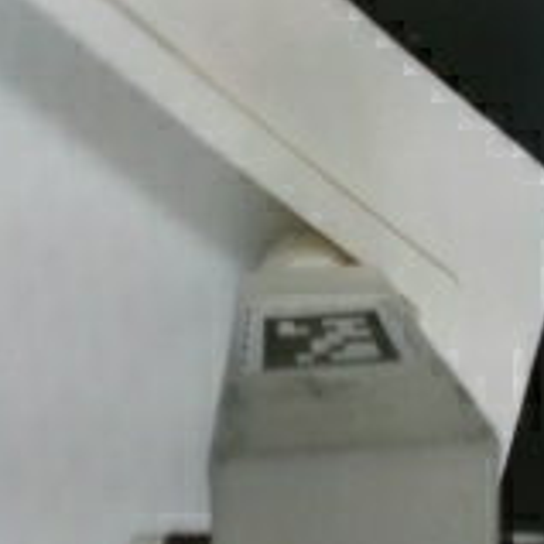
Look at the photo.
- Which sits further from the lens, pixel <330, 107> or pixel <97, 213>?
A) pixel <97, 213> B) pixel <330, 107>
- A
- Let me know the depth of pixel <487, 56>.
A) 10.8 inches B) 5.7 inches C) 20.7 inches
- B
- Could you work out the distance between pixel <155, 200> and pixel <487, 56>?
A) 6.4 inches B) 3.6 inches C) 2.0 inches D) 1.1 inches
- B
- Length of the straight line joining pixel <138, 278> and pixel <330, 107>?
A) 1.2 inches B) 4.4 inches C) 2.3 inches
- C
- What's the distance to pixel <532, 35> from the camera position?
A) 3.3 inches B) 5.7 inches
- B
